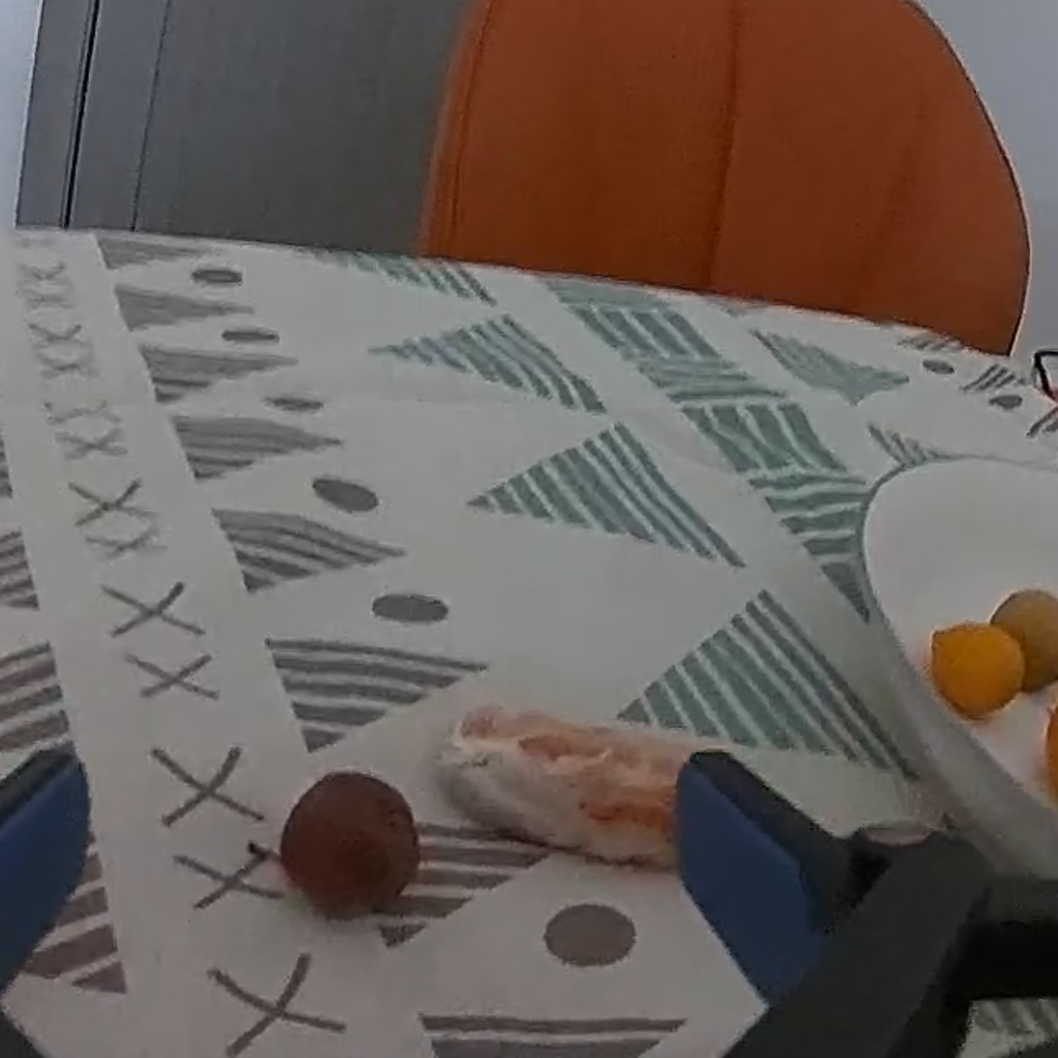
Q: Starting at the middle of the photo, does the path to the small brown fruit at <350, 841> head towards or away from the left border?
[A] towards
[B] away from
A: A
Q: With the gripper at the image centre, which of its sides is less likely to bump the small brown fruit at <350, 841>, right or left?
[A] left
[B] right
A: B
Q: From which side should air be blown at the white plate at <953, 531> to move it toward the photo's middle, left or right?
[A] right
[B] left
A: A
